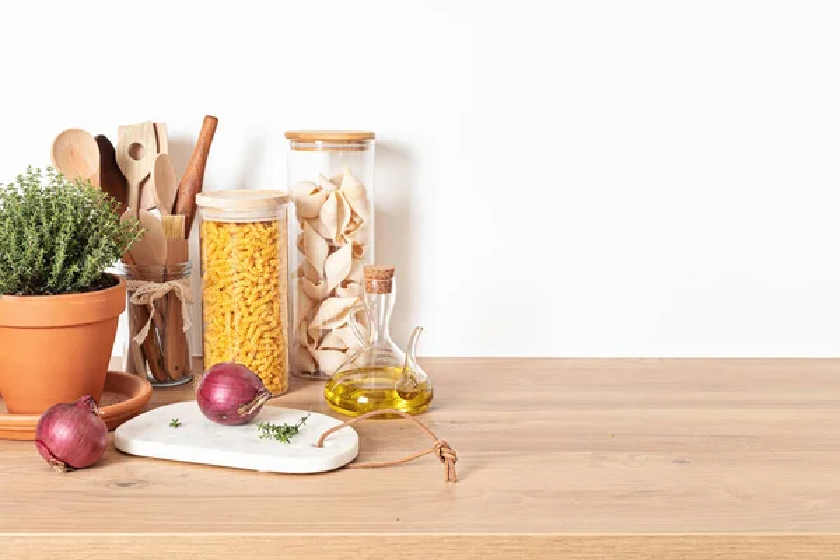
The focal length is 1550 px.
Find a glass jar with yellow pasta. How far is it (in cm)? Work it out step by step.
Position in the image: (245, 282)
Edge pixels: (238, 191), (272, 392)
Size in pixels = √((272 - 238)² + (392 - 191)²) = 204 px
Actual size ≈ 22.4 cm
Distance from the camera = focal length × actual size / size in pixels = 1550 × 22.4 / 204 = 170.2 cm
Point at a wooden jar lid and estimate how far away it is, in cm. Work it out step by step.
Position in the image: (331, 140)
Edge pixels: (286, 136), (374, 139)
Size in pixels = √((374 - 286)² + (139 - 136)²) = 88 px
Actual size ≈ 10.0 cm
Distance from the camera = focal length × actual size / size in pixels = 1550 × 10.0 / 88 = 176.1 cm
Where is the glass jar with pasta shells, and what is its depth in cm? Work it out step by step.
Position in the image: (328, 242)
Edge pixels: (319, 377), (336, 130)
Size in pixels = √((336 - 319)² + (377 - 130)²) = 248 px
Actual size ≈ 28.2 cm
Distance from the camera = focal length × actual size / size in pixels = 1550 × 28.2 / 248 = 176.2 cm
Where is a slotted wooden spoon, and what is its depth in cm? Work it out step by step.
Position in the image: (135, 174)
Edge pixels: (132, 125), (150, 265)
Size in pixels = √((150 - 132)² + (265 - 125)²) = 141 px
Actual size ≈ 16.1 cm
Distance from the camera = focal length × actual size / size in pixels = 1550 × 16.1 / 141 = 177.0 cm
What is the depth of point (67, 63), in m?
1.816
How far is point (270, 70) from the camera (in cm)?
182.6
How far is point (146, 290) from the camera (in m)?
1.715
